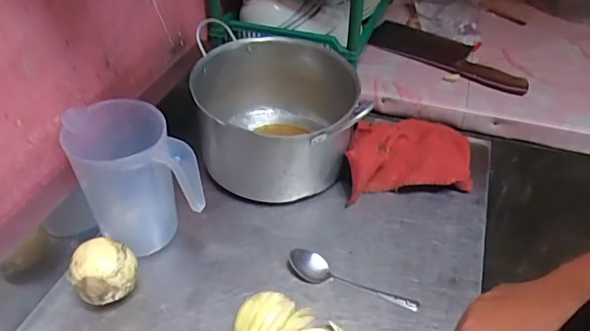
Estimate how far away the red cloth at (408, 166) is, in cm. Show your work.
Edges: (348, 163), (470, 155)
True span across the line of sight ≈ 17.7 cm
Apparent span = sqrt((470 - 348)^2 + (163 - 155)^2) = 122 px
Focal length ≈ 490 px
Distance = focal length * true span / apparent span = 490 * 17.7 / 122 = 71.1 cm
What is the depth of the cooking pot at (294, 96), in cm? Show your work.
Edges: (196, 105), (374, 105)
True span across the line of sight ≈ 25.9 cm
Apparent span = 374 - 196 = 178 px
Distance = focal length * true span / apparent span = 490 * 25.9 / 178 = 71.3 cm
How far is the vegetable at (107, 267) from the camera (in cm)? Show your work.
Edges: (67, 271), (137, 271)
True span across the line of sight ≈ 7.7 cm
Apparent span = 137 - 67 = 70 px
Distance = focal length * true span / apparent span = 490 * 7.7 / 70 = 53.9 cm
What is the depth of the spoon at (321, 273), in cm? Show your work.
Edges: (290, 252), (415, 311)
True span across the line of sight ≈ 16.3 cm
Apparent span = sqrt((415 - 290)^2 + (311 - 252)^2) = 138 px
Distance = focal length * true span / apparent span = 490 * 16.3 / 138 = 57.9 cm
